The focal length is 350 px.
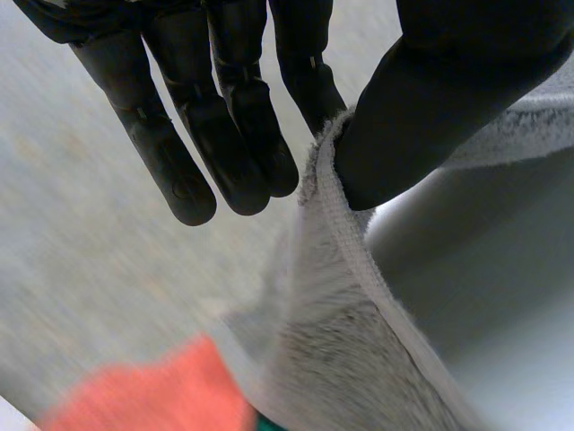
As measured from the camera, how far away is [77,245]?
1.825 feet

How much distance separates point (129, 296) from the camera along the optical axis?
57.5 centimetres

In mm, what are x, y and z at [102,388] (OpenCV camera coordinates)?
(-139, 128, 262)

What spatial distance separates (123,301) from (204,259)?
0.144 metres

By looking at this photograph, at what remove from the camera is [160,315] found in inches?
23.11

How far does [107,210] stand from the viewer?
570 millimetres

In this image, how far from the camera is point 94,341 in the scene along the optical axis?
558mm

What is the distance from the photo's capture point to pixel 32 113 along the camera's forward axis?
21.48 inches

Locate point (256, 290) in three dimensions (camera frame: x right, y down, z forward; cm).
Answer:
(-5.7, 12.9, 63.4)

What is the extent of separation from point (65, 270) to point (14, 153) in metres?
0.196

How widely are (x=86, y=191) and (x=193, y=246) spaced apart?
0.624 feet

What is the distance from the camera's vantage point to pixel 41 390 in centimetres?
53.5

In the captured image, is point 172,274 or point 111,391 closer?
point 111,391

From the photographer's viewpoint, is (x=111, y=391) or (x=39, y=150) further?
(x=39, y=150)

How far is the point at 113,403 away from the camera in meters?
0.250

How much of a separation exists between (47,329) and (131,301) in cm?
12.6

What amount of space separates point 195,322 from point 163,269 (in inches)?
4.19

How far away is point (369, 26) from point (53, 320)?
788mm

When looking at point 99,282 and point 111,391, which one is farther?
point 99,282

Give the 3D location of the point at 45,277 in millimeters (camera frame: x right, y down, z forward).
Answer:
(-377, 91, 542)

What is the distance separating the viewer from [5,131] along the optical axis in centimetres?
53.5
